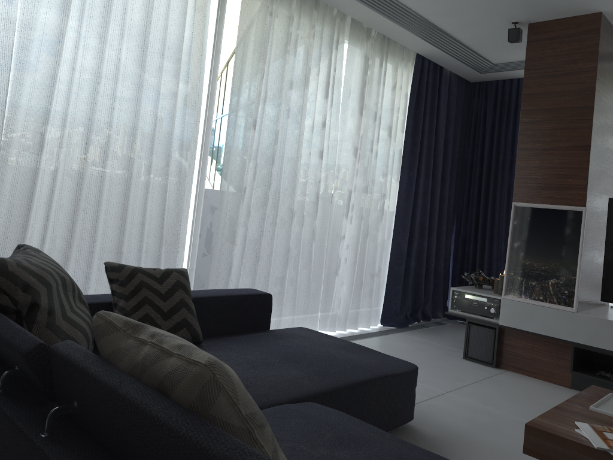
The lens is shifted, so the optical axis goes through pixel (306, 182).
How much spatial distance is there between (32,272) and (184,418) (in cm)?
101

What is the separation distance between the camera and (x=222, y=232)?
3.50 m

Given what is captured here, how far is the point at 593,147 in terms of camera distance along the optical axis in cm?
362

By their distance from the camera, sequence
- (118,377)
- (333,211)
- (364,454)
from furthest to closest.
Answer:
(333,211) → (364,454) → (118,377)

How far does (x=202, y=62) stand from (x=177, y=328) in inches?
68.3

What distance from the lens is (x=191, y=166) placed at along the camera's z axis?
10.9 feet

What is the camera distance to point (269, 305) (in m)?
2.97

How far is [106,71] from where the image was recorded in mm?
2925

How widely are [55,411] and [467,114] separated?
530 centimetres

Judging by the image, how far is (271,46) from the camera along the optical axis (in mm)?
3686

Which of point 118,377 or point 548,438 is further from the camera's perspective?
point 548,438

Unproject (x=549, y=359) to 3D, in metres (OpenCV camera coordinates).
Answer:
(1.66, 1.20, 3.61)

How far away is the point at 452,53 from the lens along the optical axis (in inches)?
190

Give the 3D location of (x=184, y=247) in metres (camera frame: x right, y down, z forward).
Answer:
(-0.76, 0.41, 3.31)

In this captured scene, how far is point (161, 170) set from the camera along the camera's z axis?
3161 mm

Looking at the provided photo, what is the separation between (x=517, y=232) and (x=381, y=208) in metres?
1.22

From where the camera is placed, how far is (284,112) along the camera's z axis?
12.6 ft

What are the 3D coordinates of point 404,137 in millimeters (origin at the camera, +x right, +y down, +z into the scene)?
(916, -421, 4918)

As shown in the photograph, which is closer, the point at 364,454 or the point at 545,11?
the point at 364,454

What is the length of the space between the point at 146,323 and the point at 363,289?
8.94ft

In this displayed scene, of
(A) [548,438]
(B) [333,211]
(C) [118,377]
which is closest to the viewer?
(C) [118,377]

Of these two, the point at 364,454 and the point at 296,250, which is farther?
the point at 296,250

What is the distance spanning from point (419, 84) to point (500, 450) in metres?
3.45
